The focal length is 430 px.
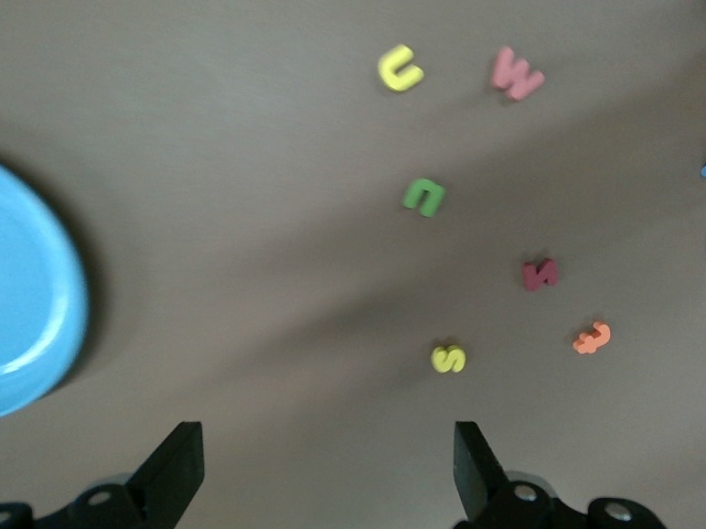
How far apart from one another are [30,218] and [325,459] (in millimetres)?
281

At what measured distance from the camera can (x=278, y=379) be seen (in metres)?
0.337

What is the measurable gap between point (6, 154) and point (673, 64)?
46.6cm

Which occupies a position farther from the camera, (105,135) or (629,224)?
(629,224)

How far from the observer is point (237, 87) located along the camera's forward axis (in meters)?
0.282

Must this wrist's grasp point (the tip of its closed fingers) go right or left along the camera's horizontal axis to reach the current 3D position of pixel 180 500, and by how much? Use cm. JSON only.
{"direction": "left", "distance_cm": 4.4}

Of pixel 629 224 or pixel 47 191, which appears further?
pixel 629 224

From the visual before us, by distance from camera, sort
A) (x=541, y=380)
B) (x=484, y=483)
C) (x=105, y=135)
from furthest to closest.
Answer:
(x=541, y=380)
(x=105, y=135)
(x=484, y=483)

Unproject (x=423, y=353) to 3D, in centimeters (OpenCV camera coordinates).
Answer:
(5.4, 6.8, 34.6)

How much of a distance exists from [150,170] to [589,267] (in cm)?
33.9

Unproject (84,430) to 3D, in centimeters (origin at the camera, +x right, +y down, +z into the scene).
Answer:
(-21.1, 12.5, 32.8)

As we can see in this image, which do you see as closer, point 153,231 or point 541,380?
point 153,231

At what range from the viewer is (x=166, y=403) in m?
0.331

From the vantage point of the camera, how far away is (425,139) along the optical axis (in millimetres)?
304

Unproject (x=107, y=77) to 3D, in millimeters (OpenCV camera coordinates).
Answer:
(-160, -123, 271)

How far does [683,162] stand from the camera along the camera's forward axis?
12.98 inches

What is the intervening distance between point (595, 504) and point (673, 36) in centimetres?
34.8

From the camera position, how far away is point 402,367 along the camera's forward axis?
0.347m

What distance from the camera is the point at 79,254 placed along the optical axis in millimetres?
295

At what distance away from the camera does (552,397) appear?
37.0 centimetres

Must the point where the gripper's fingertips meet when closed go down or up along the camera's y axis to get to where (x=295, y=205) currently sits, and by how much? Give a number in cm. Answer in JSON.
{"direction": "up", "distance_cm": 10.8}

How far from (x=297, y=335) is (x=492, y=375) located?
0.167 meters

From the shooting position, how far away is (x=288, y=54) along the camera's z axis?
28.0cm

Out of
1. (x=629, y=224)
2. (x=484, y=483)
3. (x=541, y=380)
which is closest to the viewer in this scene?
(x=484, y=483)

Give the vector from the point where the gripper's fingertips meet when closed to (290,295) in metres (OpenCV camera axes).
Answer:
(-0.039, -0.042, 0.157)

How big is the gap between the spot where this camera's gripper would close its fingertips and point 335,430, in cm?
20.3

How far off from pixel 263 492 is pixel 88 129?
30.8 centimetres
